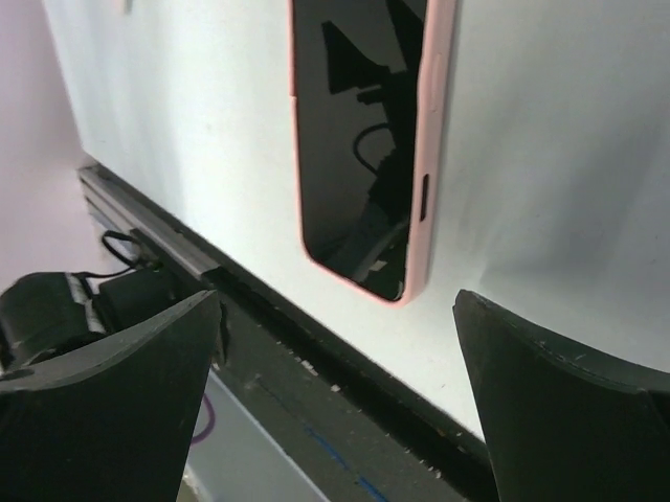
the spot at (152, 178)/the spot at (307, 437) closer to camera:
The spot at (307, 437).
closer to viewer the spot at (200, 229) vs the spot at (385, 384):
The spot at (385, 384).
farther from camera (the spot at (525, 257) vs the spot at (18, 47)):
The spot at (18, 47).
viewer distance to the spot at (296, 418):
31.1 centimetres.
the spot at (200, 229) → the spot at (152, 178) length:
9.3 centimetres.
